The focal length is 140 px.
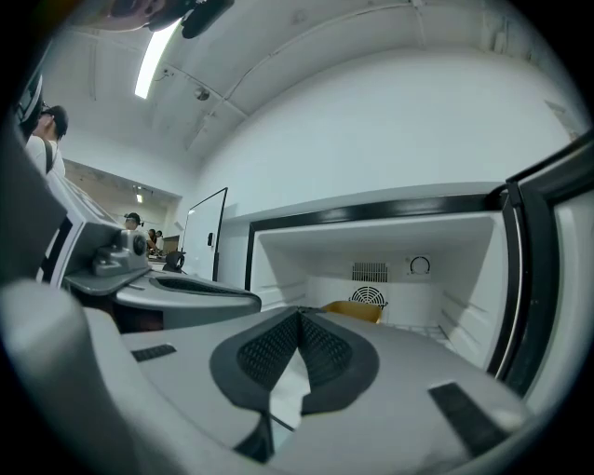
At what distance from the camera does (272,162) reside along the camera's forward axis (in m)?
1.037

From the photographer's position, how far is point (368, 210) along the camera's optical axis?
156 mm

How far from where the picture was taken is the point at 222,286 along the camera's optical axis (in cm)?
12.1

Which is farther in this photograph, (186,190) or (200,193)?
(186,190)

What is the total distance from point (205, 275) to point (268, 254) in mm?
1160

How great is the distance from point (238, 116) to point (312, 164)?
1.943m

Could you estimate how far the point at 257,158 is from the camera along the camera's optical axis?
118.0cm

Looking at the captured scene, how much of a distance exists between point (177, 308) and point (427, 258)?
40.6 centimetres

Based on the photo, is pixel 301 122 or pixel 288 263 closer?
pixel 288 263

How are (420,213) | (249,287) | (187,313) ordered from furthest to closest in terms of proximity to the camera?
1. (249,287)
2. (420,213)
3. (187,313)

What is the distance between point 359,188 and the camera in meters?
0.625

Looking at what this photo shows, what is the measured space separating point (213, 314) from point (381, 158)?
2.656 feet

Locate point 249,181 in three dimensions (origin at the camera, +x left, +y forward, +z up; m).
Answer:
(0.434, 1.181, 0.510)

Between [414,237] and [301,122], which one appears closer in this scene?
[414,237]

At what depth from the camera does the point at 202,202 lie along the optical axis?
1.489 m

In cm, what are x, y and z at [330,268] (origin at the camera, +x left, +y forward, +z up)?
(-9.3, 38.5, -8.8)

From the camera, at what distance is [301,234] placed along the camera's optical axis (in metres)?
0.225

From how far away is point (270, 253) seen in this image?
0.295 m

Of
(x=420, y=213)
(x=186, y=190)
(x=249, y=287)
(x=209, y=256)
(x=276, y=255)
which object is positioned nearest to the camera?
(x=420, y=213)

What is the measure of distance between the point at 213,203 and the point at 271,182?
2.233 ft

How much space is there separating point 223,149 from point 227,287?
99.46 inches

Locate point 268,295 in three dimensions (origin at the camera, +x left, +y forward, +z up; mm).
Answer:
(61, 286, -125)

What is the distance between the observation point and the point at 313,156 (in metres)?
0.811
